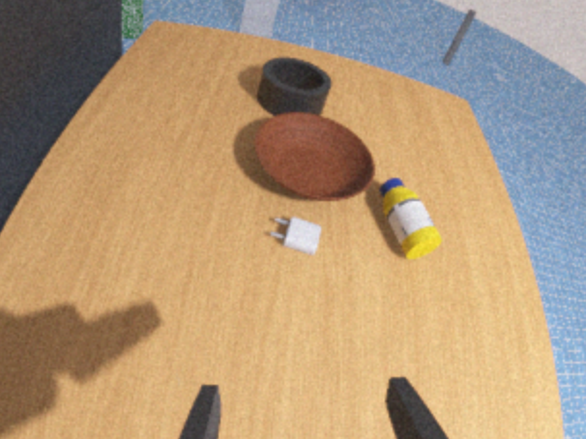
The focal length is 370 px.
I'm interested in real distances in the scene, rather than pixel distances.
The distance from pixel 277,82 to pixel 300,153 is 10.6 centimeters.
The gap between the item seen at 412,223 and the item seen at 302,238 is 8.5 centimeters.
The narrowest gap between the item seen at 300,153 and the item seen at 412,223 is 1.5 centimeters.
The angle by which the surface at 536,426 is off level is 0 degrees.
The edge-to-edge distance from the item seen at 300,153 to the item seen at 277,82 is 2.2 centimeters.
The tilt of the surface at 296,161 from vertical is 90 degrees.
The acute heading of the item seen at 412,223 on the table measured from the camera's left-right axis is 72 degrees.
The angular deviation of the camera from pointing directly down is 40 degrees.
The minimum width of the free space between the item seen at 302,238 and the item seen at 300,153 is 2.4 centimeters.
